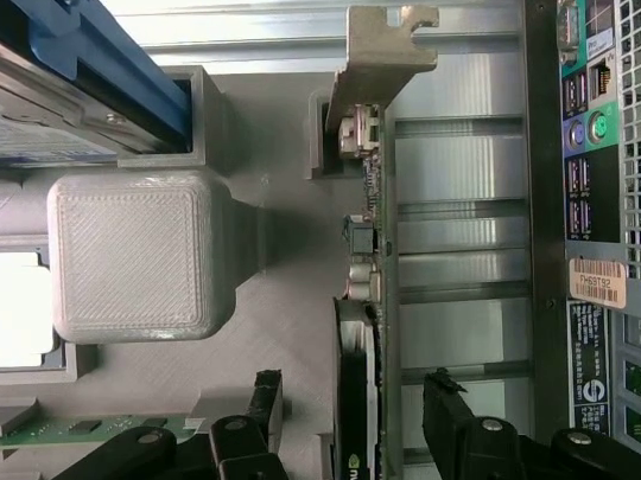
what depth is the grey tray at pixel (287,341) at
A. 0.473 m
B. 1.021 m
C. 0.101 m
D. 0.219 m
D
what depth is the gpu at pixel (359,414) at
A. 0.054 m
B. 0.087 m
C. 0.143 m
C
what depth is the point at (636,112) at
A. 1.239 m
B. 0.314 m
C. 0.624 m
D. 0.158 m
D
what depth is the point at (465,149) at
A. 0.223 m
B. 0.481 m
A
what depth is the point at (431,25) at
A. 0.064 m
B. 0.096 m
B
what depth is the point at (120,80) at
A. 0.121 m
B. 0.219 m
A
